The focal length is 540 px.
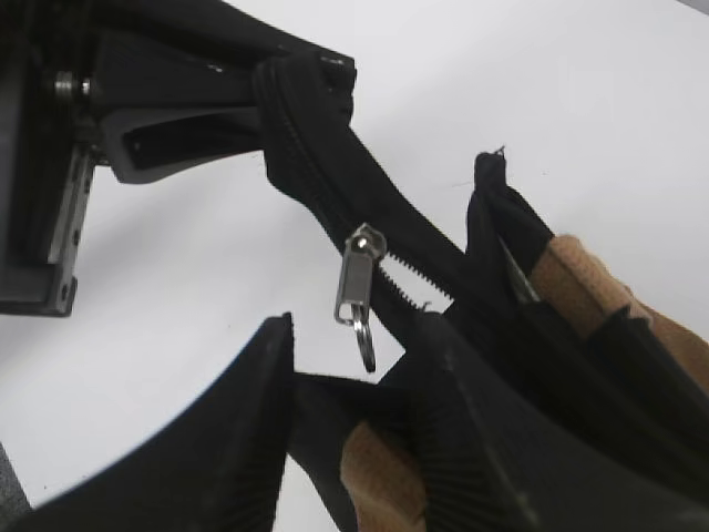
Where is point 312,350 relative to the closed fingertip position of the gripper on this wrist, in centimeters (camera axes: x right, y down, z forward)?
(-2.5, 3.6, 19.9)

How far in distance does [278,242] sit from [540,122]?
0.185 meters

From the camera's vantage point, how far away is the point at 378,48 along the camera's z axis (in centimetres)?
40.4

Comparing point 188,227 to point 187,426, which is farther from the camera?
point 188,227

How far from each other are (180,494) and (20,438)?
35.1 cm

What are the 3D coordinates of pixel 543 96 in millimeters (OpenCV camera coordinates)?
(121, -97, 356)

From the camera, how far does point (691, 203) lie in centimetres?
30.6

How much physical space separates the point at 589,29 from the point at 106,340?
381mm

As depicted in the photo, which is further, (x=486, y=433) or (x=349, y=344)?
(x=349, y=344)

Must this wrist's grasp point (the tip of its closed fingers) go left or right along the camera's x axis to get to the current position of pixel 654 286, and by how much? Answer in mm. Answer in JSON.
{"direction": "right", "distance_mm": 159}

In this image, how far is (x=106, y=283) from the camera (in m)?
0.373

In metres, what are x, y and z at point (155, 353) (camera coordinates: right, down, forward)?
(-0.127, 0.067, 0.344)

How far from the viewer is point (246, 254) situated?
0.358 metres

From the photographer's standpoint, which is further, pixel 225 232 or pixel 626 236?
pixel 225 232

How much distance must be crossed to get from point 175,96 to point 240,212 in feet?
0.741

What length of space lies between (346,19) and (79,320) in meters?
0.292

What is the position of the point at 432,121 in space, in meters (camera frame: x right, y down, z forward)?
(0.051, -0.084, 0.367)

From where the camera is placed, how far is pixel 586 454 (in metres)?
0.070

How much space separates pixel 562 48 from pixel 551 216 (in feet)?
0.416

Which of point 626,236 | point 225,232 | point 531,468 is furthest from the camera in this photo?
point 225,232

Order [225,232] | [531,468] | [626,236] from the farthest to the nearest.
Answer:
[225,232] > [626,236] > [531,468]

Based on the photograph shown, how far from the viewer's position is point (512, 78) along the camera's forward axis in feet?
1.204

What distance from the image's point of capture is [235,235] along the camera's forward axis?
1.202 feet

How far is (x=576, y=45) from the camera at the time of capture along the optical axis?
36.6 centimetres

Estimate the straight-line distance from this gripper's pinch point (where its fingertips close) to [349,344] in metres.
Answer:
0.198

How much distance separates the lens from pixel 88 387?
34.5cm

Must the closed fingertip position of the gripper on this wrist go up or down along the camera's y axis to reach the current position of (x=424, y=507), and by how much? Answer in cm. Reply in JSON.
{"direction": "down", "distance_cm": 2.3}
